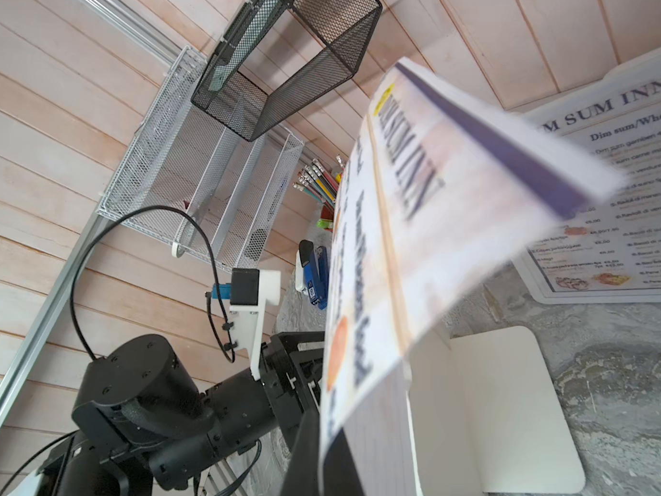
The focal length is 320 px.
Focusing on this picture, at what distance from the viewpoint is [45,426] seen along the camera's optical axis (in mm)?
587

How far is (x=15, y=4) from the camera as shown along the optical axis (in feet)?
1.838

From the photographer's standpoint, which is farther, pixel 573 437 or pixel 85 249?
pixel 85 249

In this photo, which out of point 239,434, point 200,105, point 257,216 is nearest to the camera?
point 239,434

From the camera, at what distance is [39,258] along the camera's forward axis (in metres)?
0.583

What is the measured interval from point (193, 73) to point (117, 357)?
575mm

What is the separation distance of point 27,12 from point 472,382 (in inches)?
36.81

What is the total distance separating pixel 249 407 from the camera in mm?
275

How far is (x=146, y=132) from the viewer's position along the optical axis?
593 mm

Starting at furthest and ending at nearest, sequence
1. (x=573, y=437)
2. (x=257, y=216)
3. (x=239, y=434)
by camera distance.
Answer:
(x=257, y=216) > (x=573, y=437) > (x=239, y=434)

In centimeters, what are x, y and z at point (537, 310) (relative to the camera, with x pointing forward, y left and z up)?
(38.2, -24.1, -6.8)

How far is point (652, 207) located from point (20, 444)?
0.938m

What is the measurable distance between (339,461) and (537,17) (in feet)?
1.760

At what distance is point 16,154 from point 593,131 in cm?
83.0

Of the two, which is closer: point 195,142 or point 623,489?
point 623,489

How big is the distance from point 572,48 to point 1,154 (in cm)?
91.8

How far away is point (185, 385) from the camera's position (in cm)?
24.9

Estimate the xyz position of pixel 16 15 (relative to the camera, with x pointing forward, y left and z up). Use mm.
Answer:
(562, 570, 394)

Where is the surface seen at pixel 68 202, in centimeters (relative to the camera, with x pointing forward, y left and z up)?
(60.7, 50.7, 8.3)

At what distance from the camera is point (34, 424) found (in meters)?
0.579

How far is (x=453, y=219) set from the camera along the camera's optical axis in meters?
0.066

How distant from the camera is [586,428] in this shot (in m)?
0.313

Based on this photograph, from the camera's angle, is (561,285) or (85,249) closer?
(561,285)
